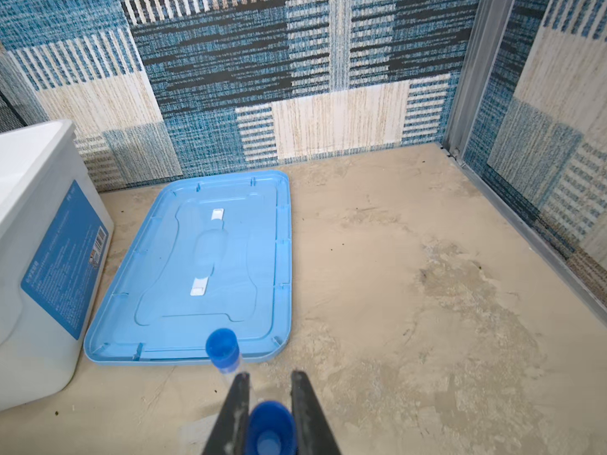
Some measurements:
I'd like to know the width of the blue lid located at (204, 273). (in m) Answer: roughly 0.251 meters
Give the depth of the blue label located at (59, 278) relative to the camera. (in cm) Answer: roughly 32.2 centimeters
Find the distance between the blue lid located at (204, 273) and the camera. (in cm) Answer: roughly 39.0 centimeters
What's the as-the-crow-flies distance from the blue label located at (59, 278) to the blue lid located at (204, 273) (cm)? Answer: roughly 16.4 centimeters
